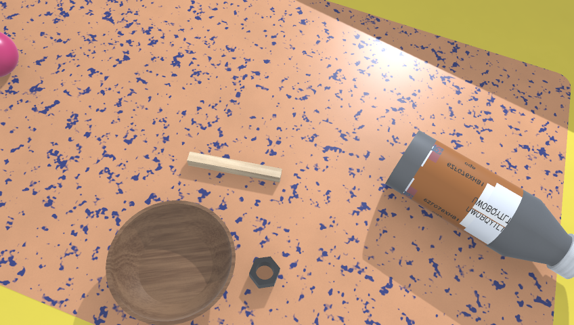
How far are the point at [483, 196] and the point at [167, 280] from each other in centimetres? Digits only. 23
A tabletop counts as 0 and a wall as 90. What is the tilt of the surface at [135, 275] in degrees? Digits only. 45
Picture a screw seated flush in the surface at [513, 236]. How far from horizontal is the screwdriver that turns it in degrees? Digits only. 37
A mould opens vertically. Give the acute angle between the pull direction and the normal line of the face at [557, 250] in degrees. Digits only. 41
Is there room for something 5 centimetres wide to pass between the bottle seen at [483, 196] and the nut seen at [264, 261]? Yes.
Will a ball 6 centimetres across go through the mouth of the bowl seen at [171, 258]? Yes.
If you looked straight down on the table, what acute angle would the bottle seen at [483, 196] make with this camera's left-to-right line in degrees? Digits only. 34
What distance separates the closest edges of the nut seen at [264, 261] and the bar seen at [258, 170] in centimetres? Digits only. 6
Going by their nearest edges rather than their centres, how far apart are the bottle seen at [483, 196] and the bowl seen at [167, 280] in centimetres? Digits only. 12
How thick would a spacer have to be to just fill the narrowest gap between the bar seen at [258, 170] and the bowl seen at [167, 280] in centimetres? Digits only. 4
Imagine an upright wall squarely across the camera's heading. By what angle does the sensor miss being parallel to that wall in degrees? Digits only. 61
